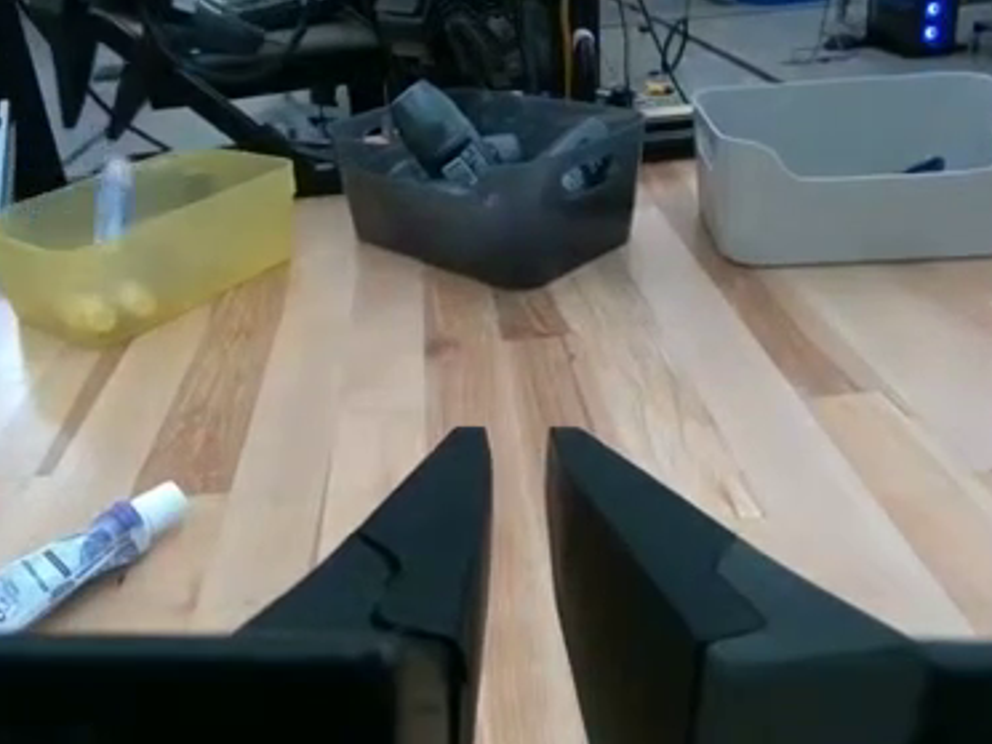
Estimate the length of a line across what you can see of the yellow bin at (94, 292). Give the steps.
Physical size ≈ 19.7 cm
Opposite edges: (2, 295), (292, 194)
Size in pixels = √((292 - 2)² + (295 - 194)²) = 307 px
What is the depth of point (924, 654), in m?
0.037
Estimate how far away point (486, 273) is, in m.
0.543
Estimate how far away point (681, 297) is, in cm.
50.8
